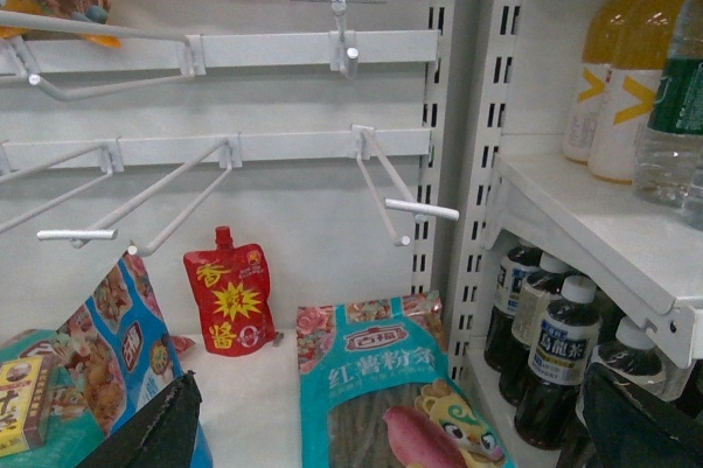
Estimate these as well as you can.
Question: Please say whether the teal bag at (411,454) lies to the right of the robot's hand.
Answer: Yes.

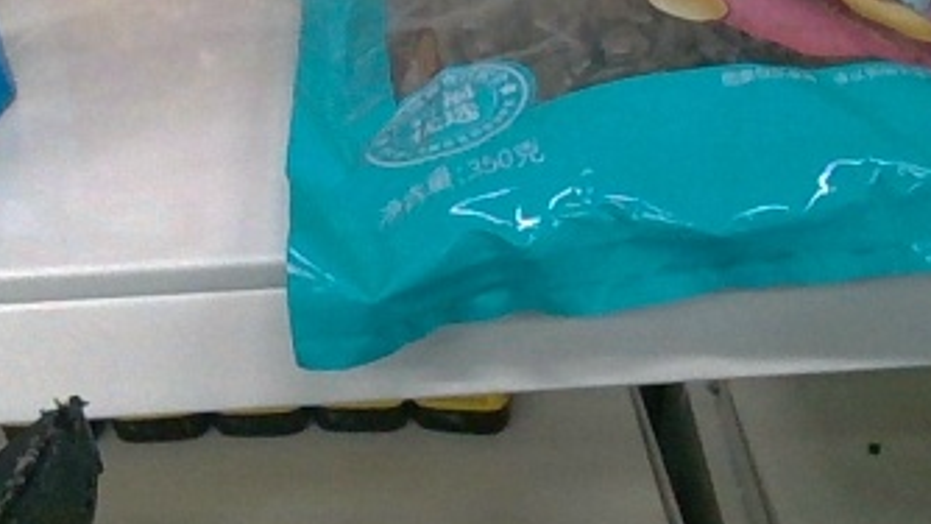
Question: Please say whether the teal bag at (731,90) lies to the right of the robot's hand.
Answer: Yes.

